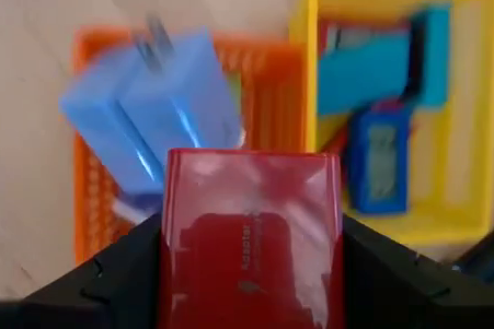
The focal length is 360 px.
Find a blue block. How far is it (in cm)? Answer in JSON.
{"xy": [363, 71], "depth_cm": 20.6}
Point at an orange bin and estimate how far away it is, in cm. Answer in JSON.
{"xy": [267, 61], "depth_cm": 18.6}
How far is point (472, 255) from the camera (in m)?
0.252
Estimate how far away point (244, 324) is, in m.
0.080
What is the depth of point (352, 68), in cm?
20.4
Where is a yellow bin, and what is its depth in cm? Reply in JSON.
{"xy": [448, 218], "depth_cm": 21.2}
